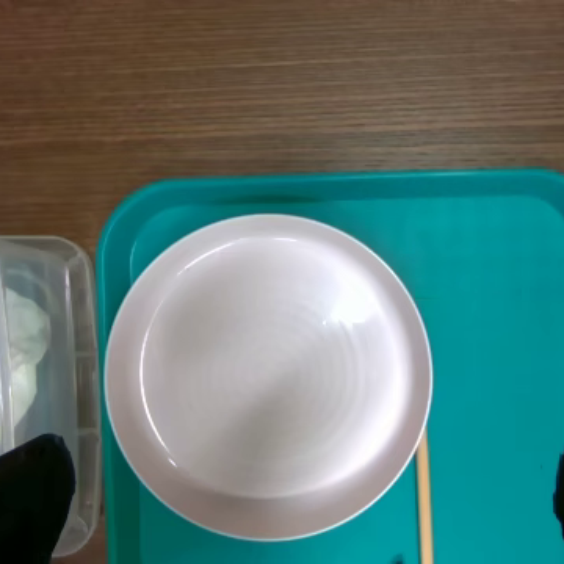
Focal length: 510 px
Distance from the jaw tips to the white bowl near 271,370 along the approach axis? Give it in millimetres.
182 millimetres
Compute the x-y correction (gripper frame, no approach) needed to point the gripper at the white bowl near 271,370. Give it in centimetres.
left 2.7 centimetres, then down 11.0 centimetres
